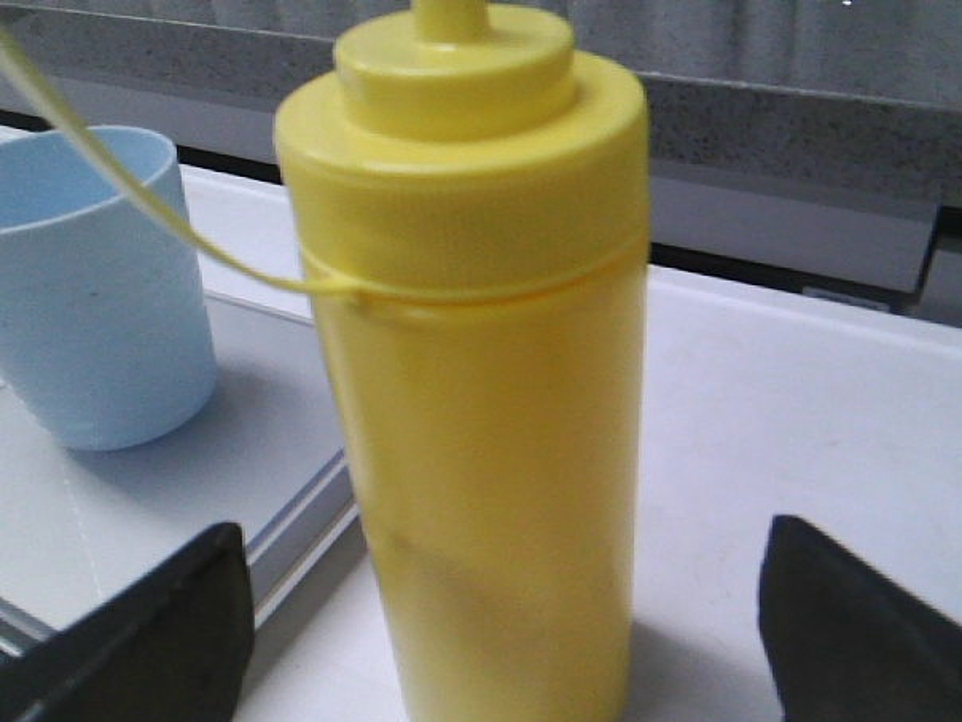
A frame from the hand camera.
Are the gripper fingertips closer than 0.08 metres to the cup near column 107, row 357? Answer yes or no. no
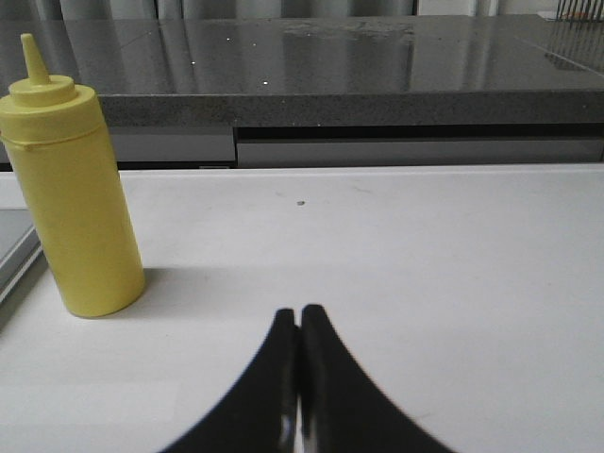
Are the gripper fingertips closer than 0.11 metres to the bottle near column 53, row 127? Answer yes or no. no
